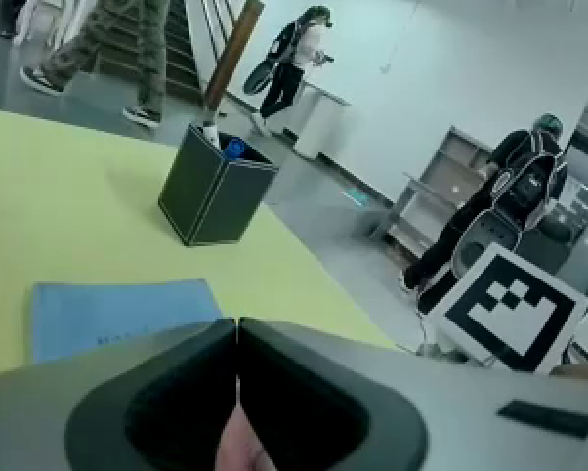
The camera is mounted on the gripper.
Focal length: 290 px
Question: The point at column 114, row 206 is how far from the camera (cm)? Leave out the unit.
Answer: 29.4

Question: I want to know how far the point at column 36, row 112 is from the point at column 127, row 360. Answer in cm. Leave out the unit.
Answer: 171.4

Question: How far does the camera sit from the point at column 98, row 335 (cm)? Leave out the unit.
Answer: 17.3

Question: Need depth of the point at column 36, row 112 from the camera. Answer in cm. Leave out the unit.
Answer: 105.3

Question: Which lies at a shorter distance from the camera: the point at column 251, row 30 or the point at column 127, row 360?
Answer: point at column 127, row 360

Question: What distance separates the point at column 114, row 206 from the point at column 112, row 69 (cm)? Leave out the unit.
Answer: 266.6

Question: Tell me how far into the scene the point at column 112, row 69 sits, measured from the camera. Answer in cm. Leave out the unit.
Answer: 203.7

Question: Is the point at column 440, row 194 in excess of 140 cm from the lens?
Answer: Yes

